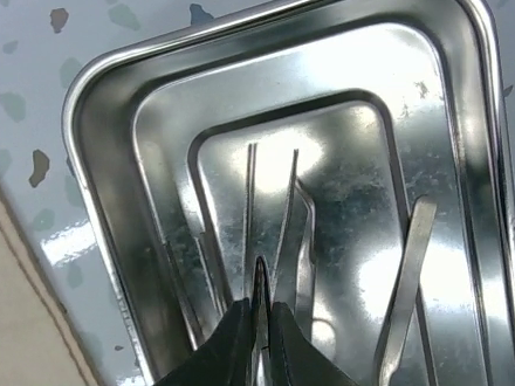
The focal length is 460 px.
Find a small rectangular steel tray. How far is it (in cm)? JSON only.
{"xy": [281, 132], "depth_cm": 20.7}
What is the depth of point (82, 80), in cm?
17.0
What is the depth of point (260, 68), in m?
0.201
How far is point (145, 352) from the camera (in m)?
0.198
